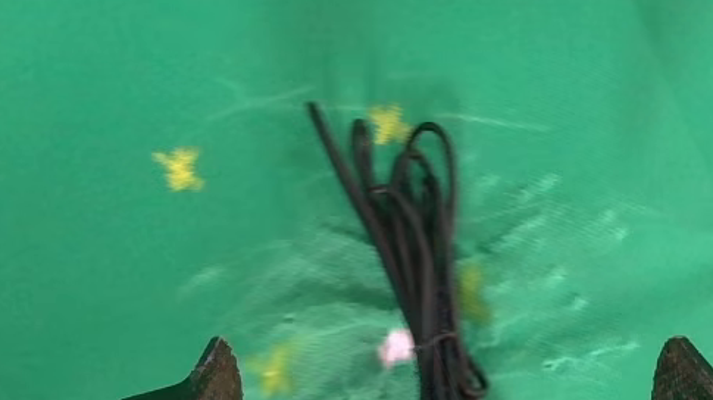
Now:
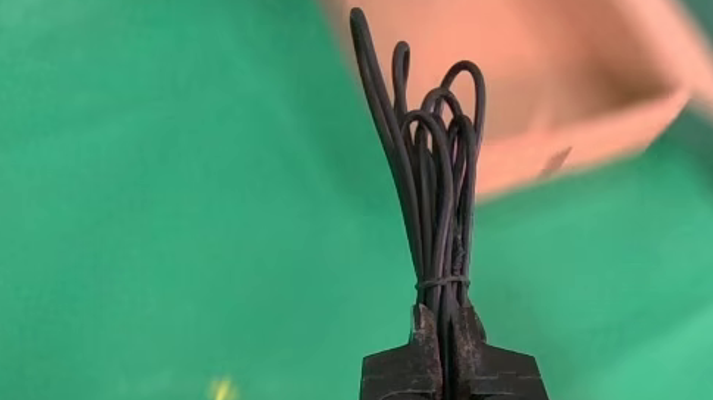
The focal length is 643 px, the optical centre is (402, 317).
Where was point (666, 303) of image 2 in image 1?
out of view
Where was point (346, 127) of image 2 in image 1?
out of view
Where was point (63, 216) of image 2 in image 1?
out of view
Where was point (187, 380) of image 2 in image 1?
[356, 101]
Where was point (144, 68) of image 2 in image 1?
out of view
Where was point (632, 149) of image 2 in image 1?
out of view
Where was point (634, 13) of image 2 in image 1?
out of view
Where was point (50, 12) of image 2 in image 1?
out of view
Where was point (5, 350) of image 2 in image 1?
[91, 37]
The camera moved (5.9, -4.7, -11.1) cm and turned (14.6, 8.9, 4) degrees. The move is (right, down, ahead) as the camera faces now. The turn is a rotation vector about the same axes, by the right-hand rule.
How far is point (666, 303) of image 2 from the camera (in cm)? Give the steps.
Match in image 1: out of view, so can't triangulate
Depth by eye: about 42.9 cm
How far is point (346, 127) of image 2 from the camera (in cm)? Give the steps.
Match in image 1: out of view, so can't triangulate
Depth by eye: about 41.5 cm
